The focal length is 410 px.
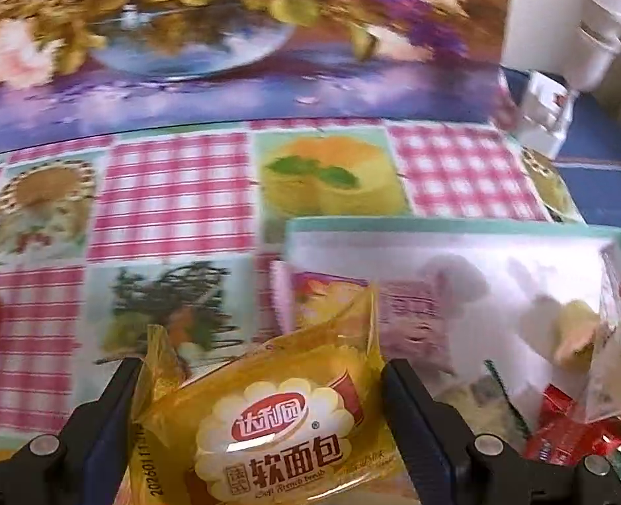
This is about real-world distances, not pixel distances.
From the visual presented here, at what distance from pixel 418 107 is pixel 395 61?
0.165 ft

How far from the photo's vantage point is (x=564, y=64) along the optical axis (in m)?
0.431

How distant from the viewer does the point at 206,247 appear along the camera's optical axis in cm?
27.0

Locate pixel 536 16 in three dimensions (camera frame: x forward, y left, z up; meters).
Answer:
(0.380, -0.285, 0.284)

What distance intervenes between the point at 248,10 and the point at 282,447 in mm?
302

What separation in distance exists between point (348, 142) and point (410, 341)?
0.190 meters

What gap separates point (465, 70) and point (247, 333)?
0.291 meters

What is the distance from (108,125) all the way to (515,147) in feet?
1.253

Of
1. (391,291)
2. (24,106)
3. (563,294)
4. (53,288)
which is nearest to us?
(391,291)

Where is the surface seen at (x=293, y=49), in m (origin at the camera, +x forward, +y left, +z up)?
(0.301, 0.010, 0.164)

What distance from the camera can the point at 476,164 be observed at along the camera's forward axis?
332 millimetres

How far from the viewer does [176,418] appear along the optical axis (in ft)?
0.284

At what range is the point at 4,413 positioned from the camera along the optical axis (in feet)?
0.632

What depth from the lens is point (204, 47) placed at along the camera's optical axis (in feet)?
0.948

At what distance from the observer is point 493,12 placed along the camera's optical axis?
0.285 metres

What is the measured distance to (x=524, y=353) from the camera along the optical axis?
23.9 cm

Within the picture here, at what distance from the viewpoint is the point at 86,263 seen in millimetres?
257

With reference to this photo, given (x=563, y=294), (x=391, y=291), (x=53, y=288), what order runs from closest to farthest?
(x=391, y=291) < (x=53, y=288) < (x=563, y=294)

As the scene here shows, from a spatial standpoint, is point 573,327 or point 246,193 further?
point 246,193

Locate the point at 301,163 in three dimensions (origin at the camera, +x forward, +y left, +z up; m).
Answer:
(0.316, 0.007, 0.070)

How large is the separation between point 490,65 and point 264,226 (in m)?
0.256

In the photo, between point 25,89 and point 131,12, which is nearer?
point 131,12

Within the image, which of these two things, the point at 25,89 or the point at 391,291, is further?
the point at 25,89
